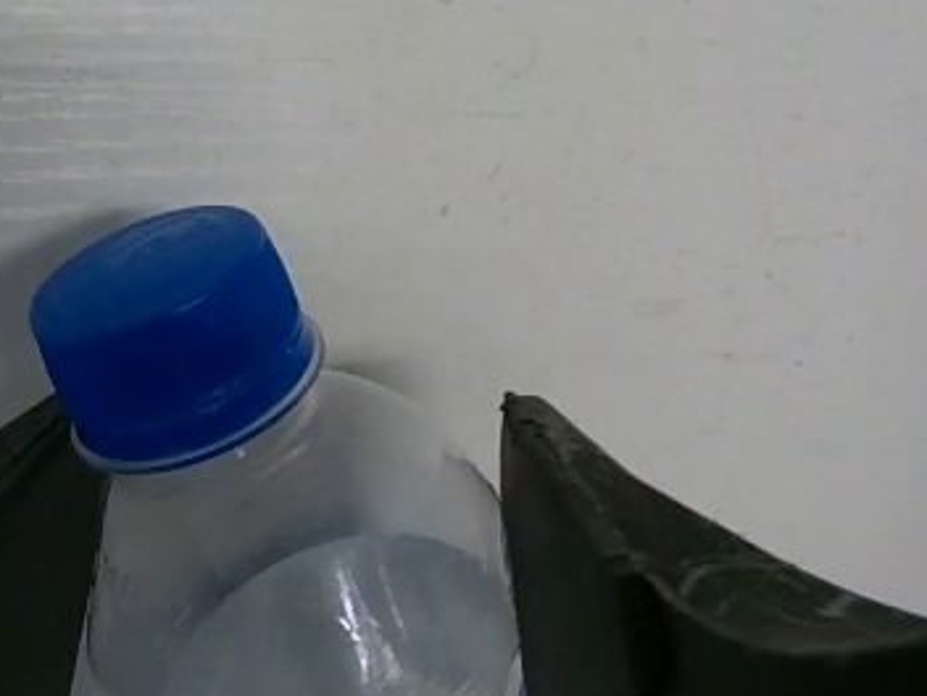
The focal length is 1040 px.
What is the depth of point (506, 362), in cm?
19.0
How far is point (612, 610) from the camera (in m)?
0.082
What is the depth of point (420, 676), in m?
0.129
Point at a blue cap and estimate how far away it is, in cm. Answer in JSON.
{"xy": [177, 341], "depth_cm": 11.9}
